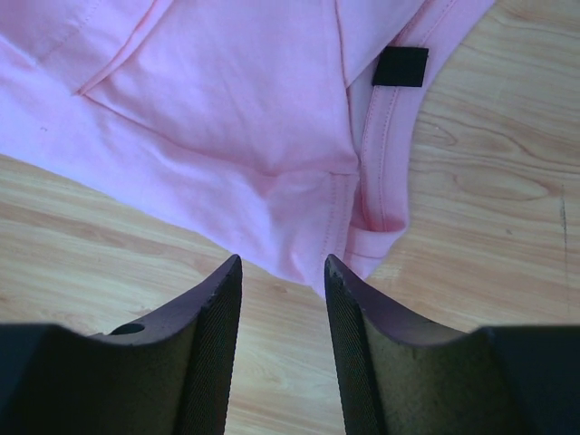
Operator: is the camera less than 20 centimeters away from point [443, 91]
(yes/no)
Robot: Yes
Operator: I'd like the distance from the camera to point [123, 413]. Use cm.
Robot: 4.8 centimeters
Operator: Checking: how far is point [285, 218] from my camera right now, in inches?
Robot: 7.0 inches
